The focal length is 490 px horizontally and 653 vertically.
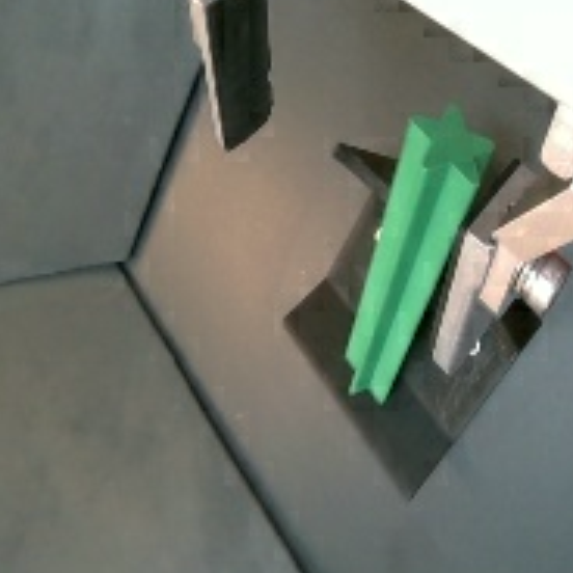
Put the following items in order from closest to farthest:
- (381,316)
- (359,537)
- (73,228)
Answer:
(381,316)
(359,537)
(73,228)

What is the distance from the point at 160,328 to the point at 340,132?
225 millimetres

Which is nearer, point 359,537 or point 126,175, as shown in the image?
point 359,537

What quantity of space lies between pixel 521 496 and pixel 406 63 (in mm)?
214

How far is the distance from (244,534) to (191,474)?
0.190 feet

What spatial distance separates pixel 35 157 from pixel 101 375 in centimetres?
15.1

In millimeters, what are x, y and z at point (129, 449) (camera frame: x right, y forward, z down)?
(-132, 413, 104)

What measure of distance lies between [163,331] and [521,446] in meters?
0.313

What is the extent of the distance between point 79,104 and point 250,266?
17.5 cm

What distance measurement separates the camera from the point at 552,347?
0.267 meters

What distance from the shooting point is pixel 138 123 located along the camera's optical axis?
41.8 centimetres

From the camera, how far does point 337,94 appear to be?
33.7 cm

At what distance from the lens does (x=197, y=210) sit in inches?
16.60

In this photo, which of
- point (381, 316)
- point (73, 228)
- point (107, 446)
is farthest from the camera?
point (73, 228)

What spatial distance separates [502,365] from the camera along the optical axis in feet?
0.909

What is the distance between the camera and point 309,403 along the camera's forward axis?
36.7 centimetres

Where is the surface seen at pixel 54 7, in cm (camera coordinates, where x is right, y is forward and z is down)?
(-17.6, 38.3, -15.9)

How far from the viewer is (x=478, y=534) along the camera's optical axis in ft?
0.977

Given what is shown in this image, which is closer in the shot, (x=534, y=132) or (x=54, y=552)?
(x=534, y=132)

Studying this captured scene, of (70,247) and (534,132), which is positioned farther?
(70,247)

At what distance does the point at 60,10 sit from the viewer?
38.4 cm

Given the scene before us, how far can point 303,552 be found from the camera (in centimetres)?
37.9

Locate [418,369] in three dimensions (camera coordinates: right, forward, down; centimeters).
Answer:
(8.5, 30.7, 4.0)
